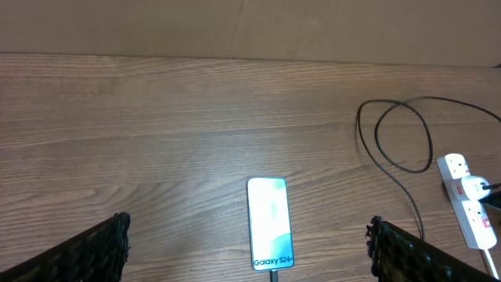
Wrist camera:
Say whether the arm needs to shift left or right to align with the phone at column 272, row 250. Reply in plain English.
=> Right!
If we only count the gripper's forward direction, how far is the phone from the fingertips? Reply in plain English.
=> About 24.4 cm.
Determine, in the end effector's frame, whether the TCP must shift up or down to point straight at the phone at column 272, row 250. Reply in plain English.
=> Move down.
